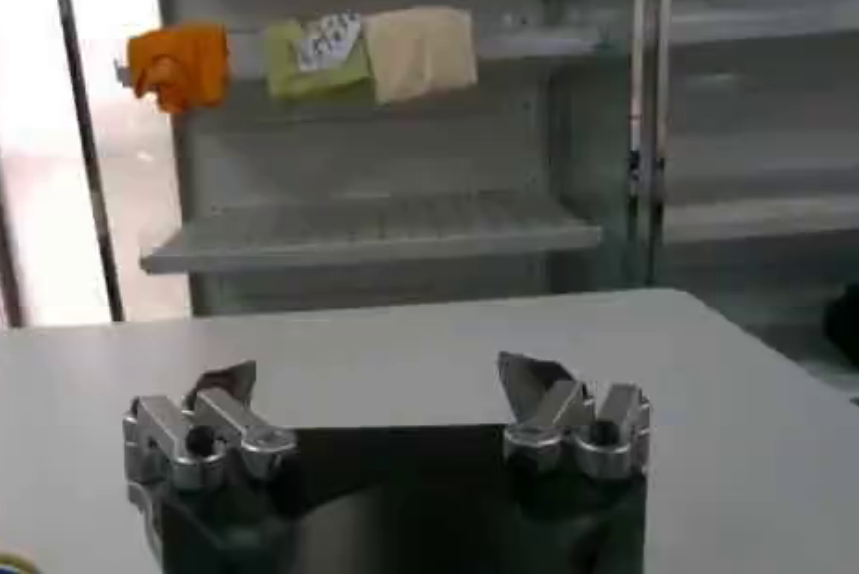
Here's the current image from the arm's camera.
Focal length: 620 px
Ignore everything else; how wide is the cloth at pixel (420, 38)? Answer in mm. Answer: 185 millimeters
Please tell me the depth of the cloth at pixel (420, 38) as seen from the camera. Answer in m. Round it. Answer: 1.12 meters
